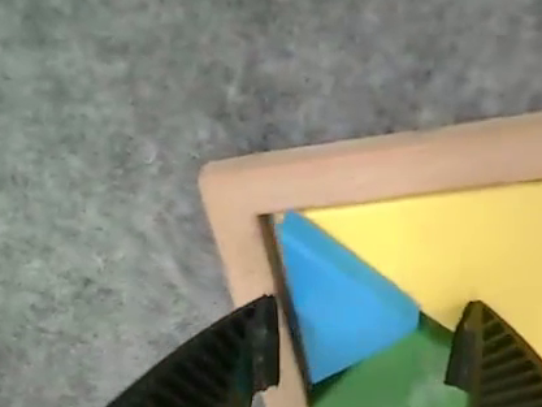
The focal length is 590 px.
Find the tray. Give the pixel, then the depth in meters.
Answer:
(419, 160), 0.118 meters

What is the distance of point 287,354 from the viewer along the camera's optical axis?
0.466 feet

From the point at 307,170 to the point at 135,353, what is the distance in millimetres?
70

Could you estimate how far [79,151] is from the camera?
12.9 centimetres

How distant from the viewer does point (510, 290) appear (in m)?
0.129

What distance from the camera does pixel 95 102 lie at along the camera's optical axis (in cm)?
12.3

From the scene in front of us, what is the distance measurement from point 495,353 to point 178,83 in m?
0.080

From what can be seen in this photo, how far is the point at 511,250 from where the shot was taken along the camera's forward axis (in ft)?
0.410

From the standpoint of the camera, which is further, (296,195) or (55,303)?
(55,303)

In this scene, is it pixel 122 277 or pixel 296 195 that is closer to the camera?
pixel 296 195

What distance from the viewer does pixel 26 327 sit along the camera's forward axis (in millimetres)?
151

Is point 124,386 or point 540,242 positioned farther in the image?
point 124,386

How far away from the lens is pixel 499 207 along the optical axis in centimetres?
12.1

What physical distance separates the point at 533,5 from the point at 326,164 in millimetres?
50

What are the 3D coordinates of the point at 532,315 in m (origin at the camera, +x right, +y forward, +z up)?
(0.060, 0.132, -0.026)

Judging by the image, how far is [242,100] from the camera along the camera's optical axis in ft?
0.400

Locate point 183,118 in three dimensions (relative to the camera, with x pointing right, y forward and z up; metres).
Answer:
(-0.018, 0.124, 0.018)

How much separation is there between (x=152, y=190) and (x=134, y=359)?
1.94 inches
